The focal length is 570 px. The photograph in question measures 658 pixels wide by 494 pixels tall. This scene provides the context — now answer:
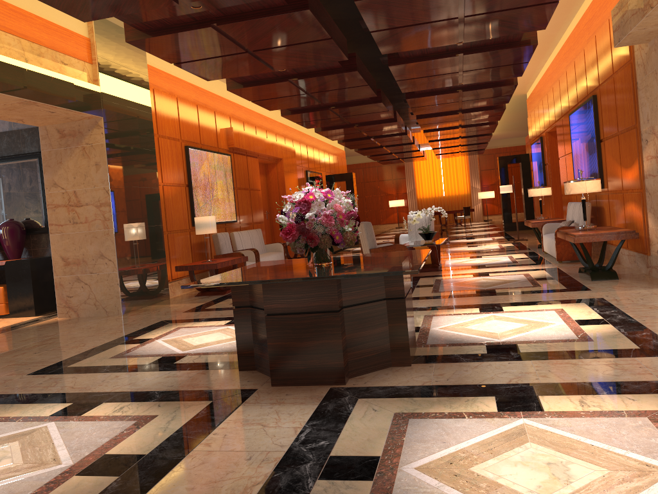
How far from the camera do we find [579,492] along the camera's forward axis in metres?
2.16

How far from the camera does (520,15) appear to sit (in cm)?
681

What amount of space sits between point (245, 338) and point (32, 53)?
186 inches

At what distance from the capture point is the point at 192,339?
5.75m

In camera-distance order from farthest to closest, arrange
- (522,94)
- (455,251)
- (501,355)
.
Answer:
(522,94) > (455,251) > (501,355)

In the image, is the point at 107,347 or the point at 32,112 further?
the point at 32,112

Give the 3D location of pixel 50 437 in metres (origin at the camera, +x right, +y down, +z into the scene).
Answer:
(-1.61, 1.23, 3.28)

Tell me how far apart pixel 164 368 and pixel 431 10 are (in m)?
4.65

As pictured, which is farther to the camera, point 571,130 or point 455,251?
point 455,251

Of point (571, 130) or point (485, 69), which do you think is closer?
point (485, 69)

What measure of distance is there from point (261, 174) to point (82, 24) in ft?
25.7

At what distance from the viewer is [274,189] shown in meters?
15.6

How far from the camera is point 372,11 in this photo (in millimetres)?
6187

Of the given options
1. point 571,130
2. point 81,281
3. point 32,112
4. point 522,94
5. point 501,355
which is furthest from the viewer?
point 522,94

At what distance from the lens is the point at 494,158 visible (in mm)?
30020

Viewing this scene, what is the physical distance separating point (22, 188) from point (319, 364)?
7.62m

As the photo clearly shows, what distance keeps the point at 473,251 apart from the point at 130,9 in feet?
30.0

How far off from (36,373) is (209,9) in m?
3.90

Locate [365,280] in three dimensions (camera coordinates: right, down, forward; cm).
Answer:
(25, 39, 399)

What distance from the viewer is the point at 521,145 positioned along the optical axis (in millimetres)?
29693

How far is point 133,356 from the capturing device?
206 inches

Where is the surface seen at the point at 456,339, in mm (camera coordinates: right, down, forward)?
(1061, 957, 4738)

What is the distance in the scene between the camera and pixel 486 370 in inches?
149
